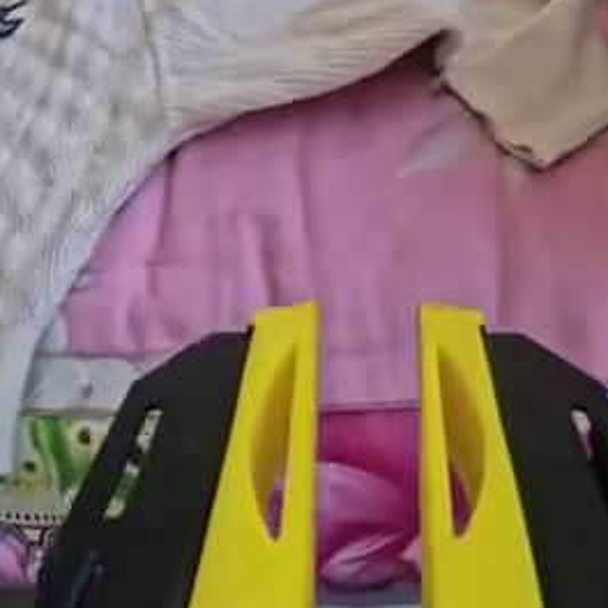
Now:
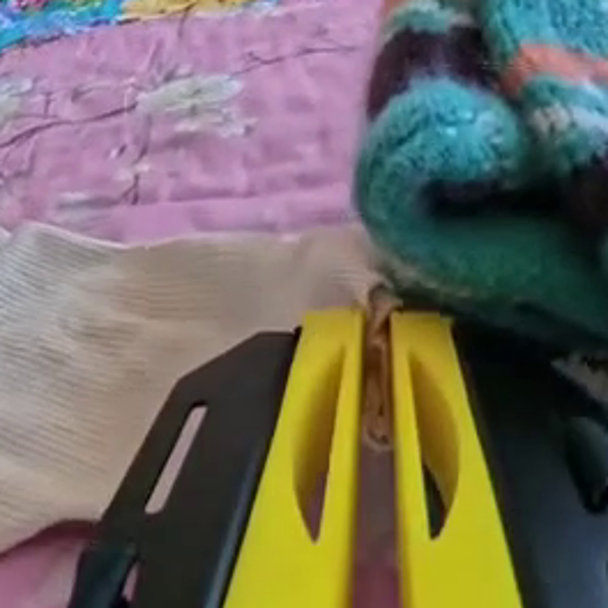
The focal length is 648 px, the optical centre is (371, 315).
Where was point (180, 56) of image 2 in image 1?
out of view
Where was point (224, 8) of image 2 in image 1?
out of view
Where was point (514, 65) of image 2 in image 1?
out of view
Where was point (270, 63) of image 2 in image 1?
out of view
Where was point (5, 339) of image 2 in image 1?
out of view
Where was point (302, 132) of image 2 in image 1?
out of view
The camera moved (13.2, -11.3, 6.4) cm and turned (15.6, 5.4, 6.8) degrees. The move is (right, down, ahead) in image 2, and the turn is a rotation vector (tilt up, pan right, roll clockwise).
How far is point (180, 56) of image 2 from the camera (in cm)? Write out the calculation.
Same point in image 1: out of view, so can't triangulate
Depth by eye ≈ 64.2 cm
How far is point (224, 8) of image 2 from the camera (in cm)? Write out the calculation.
Same point in image 1: out of view, so can't triangulate
Depth by eye ≈ 76.5 cm
